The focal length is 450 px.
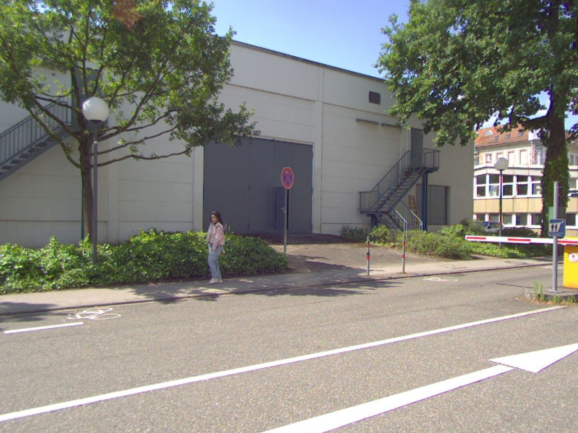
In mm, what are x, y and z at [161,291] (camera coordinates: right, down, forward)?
(-2490, 1406, 8572)

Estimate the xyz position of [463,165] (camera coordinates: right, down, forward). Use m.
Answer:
(10.88, -3.08, 28.73)

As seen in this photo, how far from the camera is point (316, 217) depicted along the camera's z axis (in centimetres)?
2185

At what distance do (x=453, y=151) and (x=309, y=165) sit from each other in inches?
442

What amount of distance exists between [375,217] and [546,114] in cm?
872

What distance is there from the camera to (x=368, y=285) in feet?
33.3

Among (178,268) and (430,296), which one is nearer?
(430,296)

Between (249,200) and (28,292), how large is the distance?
12.1 m

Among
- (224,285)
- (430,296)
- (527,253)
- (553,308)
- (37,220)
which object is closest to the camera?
(553,308)

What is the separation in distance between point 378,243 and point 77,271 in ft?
39.7

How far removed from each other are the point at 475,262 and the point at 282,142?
9.82 metres

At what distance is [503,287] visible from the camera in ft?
32.7

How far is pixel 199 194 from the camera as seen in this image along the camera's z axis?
717 inches

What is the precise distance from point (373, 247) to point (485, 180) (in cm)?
2949

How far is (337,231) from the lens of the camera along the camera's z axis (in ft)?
74.5

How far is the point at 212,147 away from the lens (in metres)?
18.7

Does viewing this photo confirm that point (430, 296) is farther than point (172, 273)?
No

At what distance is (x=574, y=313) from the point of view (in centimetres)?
717

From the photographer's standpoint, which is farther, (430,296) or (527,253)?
(527,253)

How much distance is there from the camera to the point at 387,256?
1552 cm

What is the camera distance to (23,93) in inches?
359

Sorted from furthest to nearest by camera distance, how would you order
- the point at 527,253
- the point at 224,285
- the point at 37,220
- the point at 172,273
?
the point at 527,253
the point at 37,220
the point at 172,273
the point at 224,285

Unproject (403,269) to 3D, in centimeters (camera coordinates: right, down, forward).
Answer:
(323, 145, 1286)
